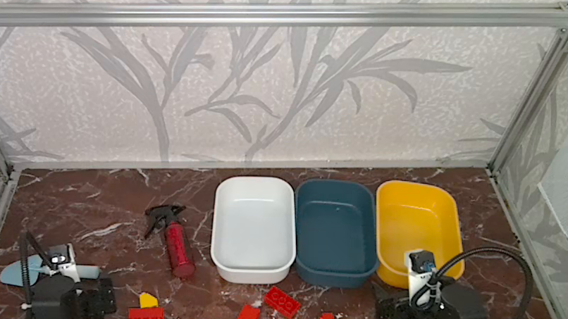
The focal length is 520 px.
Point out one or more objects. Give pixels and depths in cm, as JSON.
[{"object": "red brick", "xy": [275, 298], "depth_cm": 98.4}]
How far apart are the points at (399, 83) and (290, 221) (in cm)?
38.3
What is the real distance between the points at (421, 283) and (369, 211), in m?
0.278
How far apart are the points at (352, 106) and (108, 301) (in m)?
0.675
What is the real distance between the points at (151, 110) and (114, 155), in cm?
16.9
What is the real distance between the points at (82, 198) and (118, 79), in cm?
27.9
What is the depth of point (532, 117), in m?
1.127
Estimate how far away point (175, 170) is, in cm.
122.8
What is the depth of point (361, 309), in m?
0.991
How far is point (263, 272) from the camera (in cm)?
99.5
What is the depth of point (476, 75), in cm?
109.6
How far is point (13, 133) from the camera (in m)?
1.193
